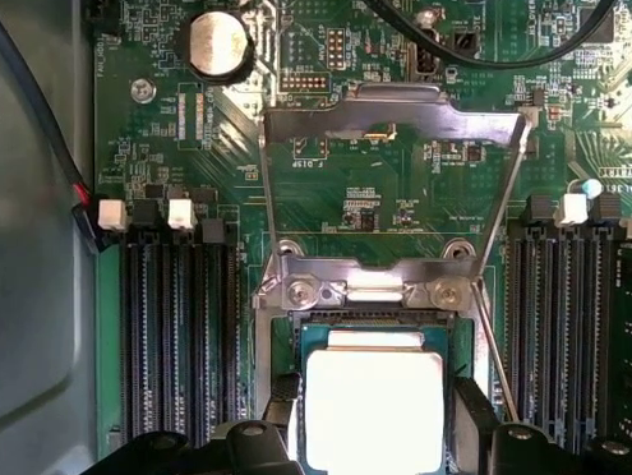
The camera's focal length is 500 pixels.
Tell me the distance from the camera to the black-framed socket at (351, 317). Answer in centimetres.
=> 15.9 cm
the depth at the thin socket lever at (494, 351), in centimetres?
=> 15.2 cm
Looking at this photo, what's the depth of the cpu at (374, 409), in centimetres?
=> 15.0 cm
In this picture, how far from the camera is the green motherboard at (384, 204), in centimetres?
=> 16.2 cm
